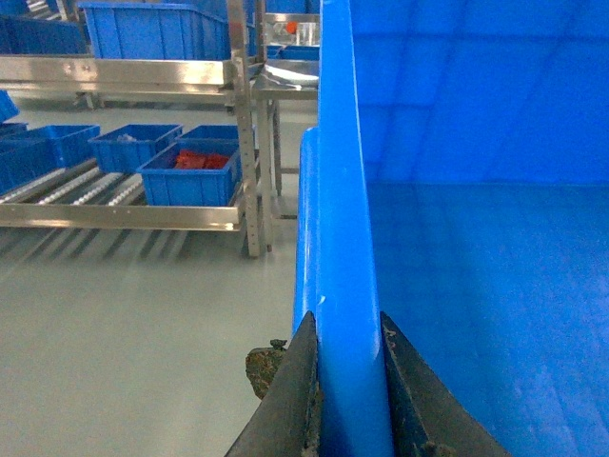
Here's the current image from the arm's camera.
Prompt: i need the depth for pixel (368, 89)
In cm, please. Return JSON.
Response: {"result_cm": 25.2}

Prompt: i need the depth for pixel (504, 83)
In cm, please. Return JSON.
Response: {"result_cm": 24.6}

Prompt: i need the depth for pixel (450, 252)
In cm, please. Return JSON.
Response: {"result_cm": 28.9}

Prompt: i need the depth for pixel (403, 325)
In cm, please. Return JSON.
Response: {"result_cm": 25.7}

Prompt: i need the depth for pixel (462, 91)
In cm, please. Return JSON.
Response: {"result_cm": 25.2}

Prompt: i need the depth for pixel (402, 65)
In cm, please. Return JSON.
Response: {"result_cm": 23.5}

